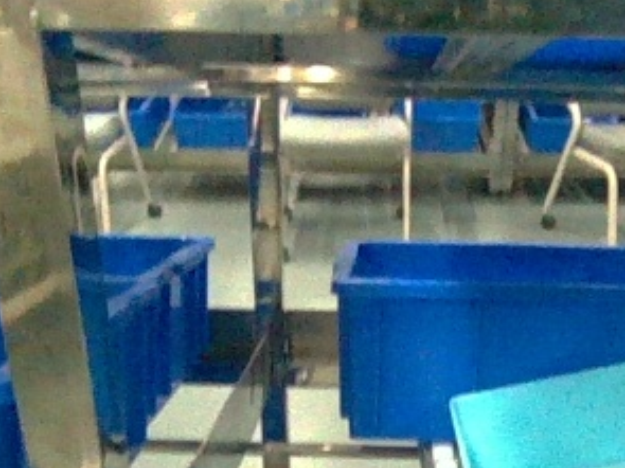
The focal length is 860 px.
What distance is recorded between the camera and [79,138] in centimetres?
38.6

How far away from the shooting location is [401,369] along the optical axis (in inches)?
34.25

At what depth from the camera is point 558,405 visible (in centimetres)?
83.4

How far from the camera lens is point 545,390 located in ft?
2.739

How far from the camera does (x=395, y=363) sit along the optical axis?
2.851 ft

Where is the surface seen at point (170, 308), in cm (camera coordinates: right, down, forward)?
(-15.9, 8.6, 98.6)

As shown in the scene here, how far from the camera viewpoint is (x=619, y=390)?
826 mm

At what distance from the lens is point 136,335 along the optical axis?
2.759ft

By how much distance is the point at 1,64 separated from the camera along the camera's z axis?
34.7 cm

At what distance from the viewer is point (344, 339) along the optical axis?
0.871 metres
